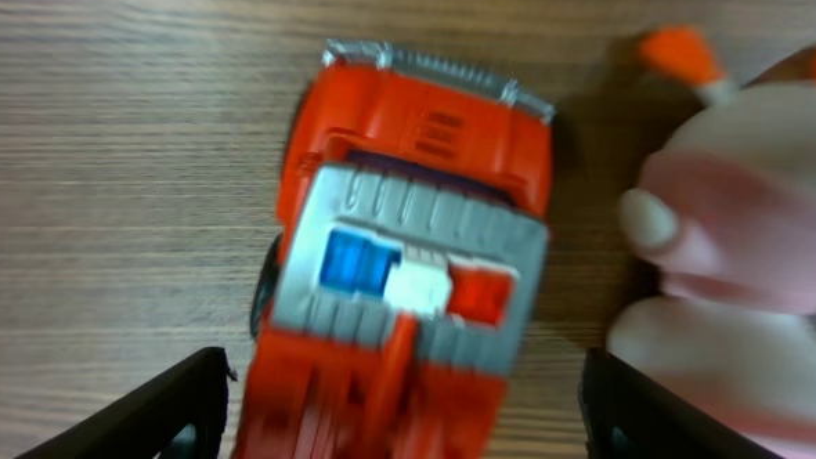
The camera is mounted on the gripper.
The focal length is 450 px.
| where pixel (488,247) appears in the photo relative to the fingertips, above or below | Above |
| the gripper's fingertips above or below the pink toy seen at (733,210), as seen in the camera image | Below |
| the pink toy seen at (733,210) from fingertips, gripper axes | Right: 0.07 metres / up: 0.03 metres / forward: 0.02 metres |
